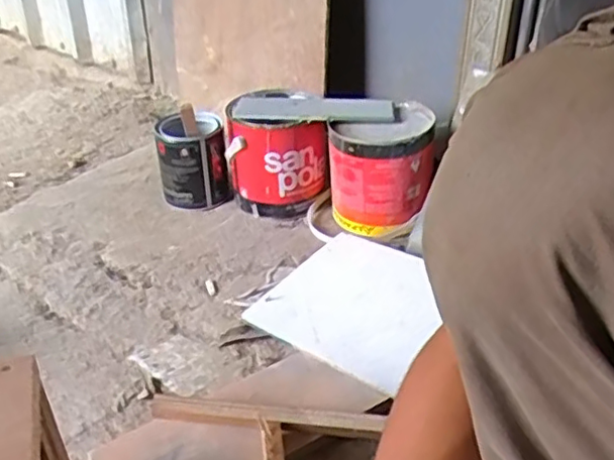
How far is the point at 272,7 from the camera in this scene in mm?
1172

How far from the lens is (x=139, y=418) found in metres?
0.663

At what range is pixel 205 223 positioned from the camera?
3.347ft

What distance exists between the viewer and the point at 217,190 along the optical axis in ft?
3.451

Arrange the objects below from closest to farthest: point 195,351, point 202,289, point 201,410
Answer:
point 201,410, point 195,351, point 202,289

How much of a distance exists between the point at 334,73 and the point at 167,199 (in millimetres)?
372

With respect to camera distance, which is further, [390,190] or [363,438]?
[390,190]

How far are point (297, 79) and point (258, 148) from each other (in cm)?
22.7

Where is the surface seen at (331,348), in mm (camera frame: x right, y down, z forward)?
(28, 135, 729)

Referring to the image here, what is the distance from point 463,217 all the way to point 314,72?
0.935m

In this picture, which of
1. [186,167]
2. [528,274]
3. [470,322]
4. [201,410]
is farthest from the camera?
[186,167]

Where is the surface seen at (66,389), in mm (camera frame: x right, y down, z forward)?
(-262, 174, 699)

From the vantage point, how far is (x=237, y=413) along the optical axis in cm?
61.6

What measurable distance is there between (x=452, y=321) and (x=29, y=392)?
0.292 metres

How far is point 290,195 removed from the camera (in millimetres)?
998

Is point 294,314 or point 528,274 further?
point 294,314

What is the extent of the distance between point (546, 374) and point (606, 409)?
0.023 metres

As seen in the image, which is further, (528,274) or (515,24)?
(515,24)

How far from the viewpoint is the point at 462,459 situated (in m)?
0.394

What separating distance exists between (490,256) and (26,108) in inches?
61.25

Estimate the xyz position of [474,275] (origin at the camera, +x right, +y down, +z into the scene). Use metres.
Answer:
(0.057, 0.016, 0.218)

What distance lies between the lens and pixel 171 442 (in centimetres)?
61.9

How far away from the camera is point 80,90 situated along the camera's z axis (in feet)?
5.406
